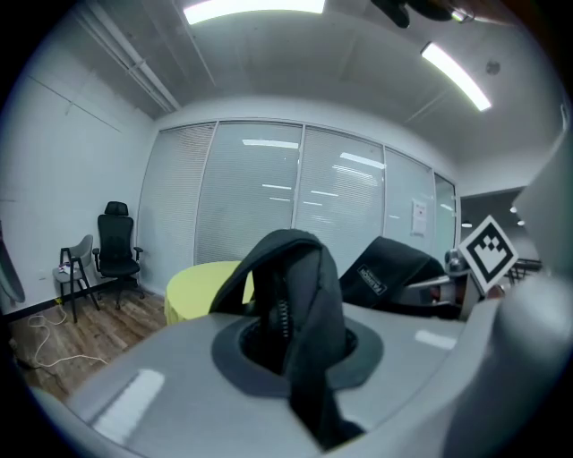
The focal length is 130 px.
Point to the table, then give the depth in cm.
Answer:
(201, 287), 69.9 cm

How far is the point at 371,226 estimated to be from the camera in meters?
1.48

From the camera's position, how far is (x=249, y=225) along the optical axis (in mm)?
1413

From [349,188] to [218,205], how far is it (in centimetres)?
152.0

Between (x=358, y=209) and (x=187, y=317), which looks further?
(x=358, y=209)

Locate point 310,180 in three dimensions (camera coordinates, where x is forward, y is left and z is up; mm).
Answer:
(1446, -244, 540)

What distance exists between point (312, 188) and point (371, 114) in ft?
5.36

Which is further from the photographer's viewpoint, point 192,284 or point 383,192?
point 383,192

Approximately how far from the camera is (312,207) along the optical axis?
4.737 ft

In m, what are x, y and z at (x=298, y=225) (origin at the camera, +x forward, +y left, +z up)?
(1.433, -0.110, 0.028)

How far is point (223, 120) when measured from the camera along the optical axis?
1391 millimetres

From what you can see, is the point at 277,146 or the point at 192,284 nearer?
the point at 192,284

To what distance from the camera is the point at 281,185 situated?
56.40 inches

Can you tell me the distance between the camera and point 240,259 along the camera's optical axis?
1.40 metres

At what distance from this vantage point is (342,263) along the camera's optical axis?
4.774 feet

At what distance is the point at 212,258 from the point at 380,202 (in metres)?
2.11

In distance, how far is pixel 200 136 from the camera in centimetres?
139.7

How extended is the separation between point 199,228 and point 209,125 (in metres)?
1.39
